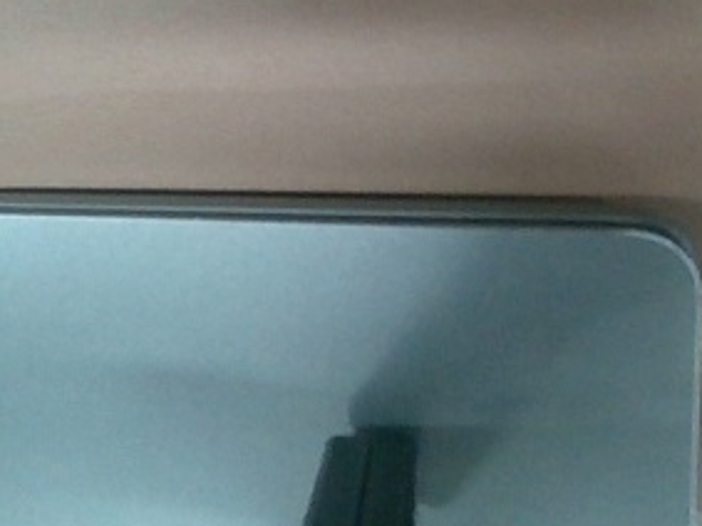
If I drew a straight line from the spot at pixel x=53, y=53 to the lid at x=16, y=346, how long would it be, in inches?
2 inches
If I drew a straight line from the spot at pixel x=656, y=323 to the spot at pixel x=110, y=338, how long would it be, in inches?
4 inches
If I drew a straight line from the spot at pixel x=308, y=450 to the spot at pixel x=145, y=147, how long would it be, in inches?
2 inches
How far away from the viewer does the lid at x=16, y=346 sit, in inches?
7 inches
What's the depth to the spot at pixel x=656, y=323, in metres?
0.14 metres
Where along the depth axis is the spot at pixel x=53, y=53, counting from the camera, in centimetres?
16 centimetres
